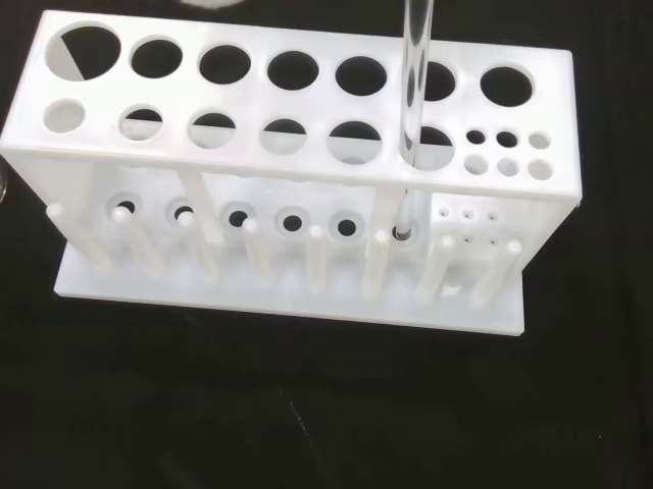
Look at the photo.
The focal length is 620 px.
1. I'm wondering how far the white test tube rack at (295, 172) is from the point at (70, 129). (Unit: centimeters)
That's roughly 9.6 centimeters.
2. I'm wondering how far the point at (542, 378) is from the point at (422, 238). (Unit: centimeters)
That's roughly 8.7 centimeters.
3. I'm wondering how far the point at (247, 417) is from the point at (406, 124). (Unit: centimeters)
That's roughly 15.1 centimeters.
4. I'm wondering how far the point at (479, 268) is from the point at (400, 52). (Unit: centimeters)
That's roughly 11.1 centimeters.
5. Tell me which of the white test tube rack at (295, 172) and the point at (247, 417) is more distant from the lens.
The point at (247, 417) is farther.
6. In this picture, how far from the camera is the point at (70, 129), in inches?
10.1 inches.
